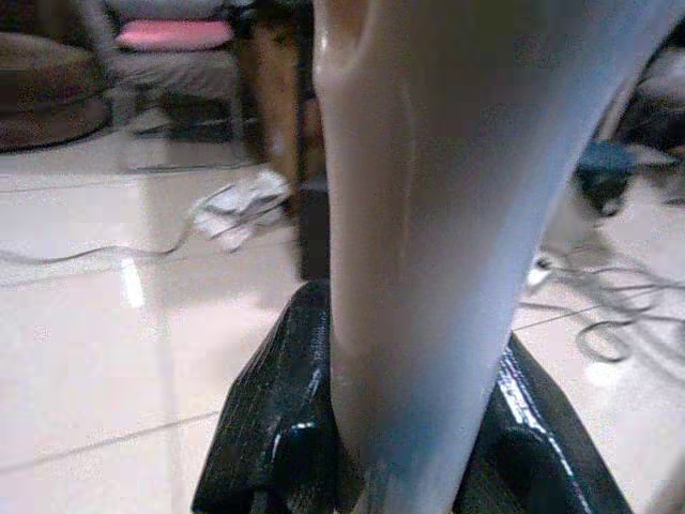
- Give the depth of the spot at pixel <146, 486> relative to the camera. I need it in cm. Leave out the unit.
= 72.4
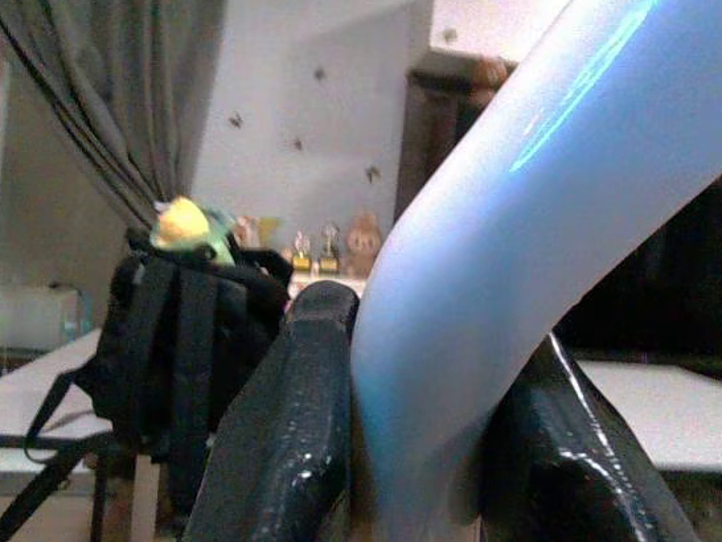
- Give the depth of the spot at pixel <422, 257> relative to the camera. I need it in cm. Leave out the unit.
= 6.2
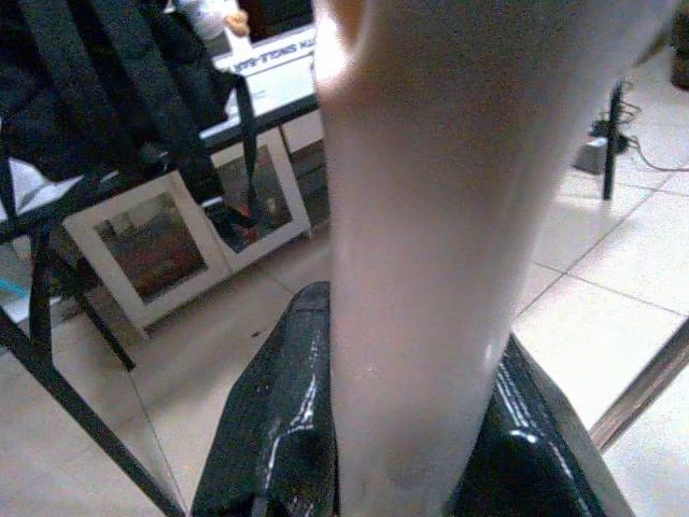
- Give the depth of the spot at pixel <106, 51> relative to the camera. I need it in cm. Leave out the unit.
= 48.2
